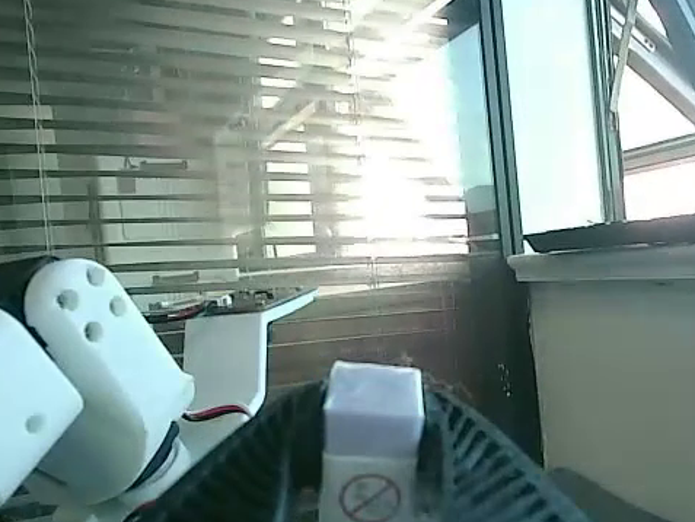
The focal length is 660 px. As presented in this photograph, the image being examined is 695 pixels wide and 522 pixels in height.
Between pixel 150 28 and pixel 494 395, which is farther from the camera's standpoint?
pixel 494 395

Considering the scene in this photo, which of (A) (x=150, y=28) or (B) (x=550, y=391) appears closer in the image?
(A) (x=150, y=28)

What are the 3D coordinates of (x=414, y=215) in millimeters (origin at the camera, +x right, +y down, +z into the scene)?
(80, -55, 781)

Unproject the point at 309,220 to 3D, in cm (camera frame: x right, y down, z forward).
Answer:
(-4.1, -4.4, 73.3)

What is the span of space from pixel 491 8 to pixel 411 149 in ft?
0.67

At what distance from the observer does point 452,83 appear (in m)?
0.81

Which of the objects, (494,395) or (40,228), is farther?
(494,395)

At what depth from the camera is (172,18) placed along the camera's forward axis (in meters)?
0.68

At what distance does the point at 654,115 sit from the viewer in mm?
1167

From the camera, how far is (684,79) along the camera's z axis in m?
1.04

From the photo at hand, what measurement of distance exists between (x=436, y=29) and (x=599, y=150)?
0.27 meters

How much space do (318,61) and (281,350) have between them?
1.052 feet

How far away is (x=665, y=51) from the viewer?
101.5 cm

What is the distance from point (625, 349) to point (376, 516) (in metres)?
0.59

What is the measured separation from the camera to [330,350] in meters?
0.74

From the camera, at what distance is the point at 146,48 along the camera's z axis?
26.28 inches

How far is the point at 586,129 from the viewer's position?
855 mm

